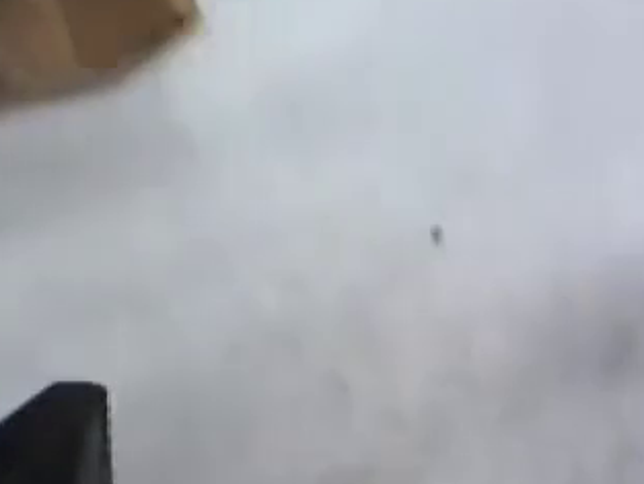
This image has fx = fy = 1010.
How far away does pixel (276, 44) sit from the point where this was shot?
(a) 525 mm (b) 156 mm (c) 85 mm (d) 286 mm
d
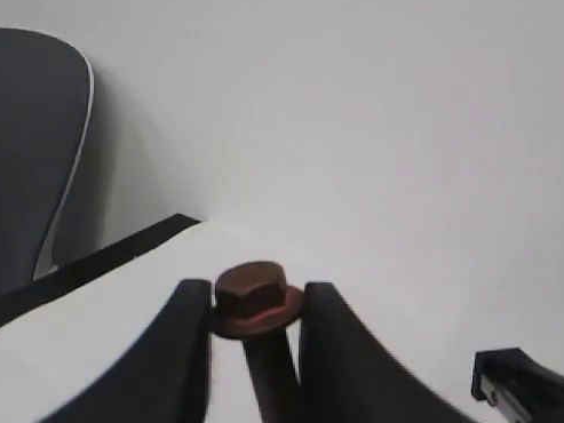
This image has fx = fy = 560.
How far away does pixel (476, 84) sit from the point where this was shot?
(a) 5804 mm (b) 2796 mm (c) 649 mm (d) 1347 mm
c
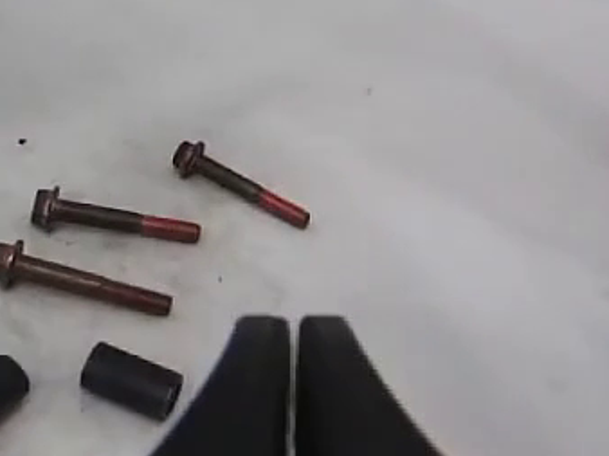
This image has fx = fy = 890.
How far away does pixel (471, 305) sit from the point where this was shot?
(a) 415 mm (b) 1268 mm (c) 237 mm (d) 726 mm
a
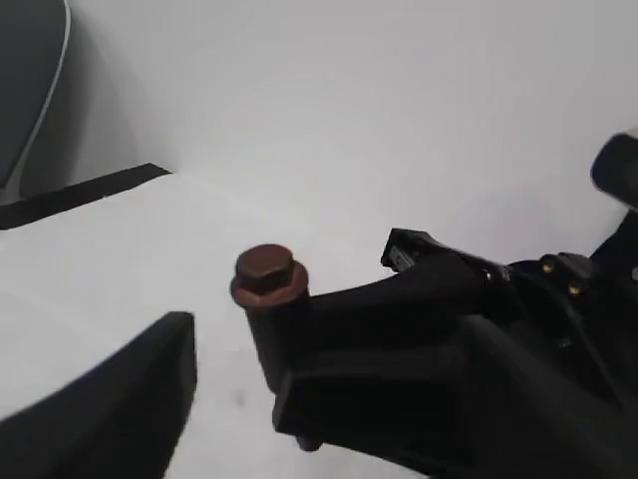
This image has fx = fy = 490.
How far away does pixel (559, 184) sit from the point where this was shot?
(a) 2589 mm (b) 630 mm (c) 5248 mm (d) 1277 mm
b
